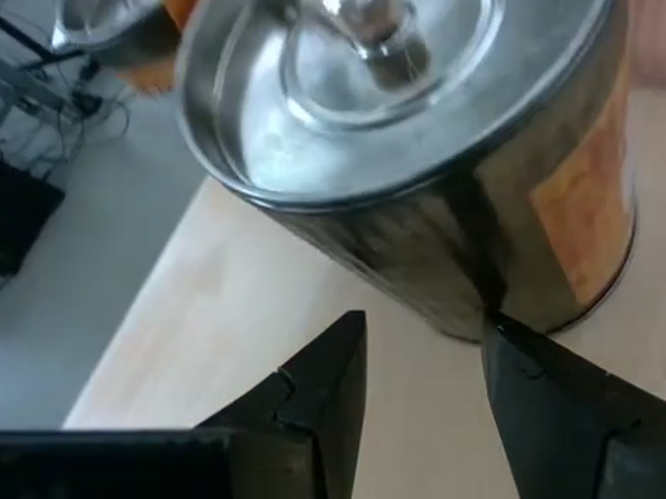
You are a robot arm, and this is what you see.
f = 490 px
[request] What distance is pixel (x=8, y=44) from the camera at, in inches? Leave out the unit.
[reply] 115.6
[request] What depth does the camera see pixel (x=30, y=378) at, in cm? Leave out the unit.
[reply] 209.1
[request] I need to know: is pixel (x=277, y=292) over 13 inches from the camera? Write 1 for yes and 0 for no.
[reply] 0
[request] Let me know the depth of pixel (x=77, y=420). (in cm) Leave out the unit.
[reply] 22.0
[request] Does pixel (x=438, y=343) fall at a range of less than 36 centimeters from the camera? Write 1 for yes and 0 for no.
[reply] 1
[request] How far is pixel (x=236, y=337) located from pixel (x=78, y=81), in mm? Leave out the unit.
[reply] 3231
